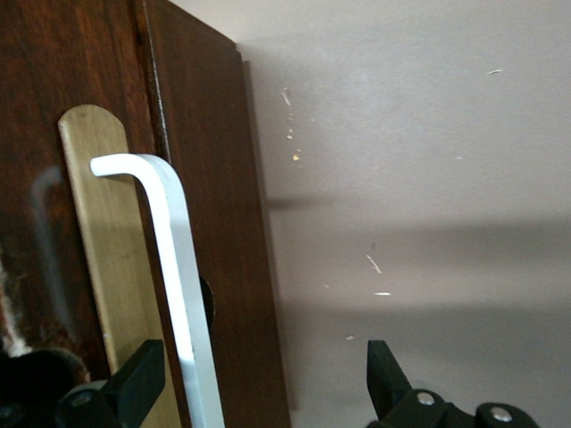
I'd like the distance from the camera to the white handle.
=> about 122 mm
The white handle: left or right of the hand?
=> left
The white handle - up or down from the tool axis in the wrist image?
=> up
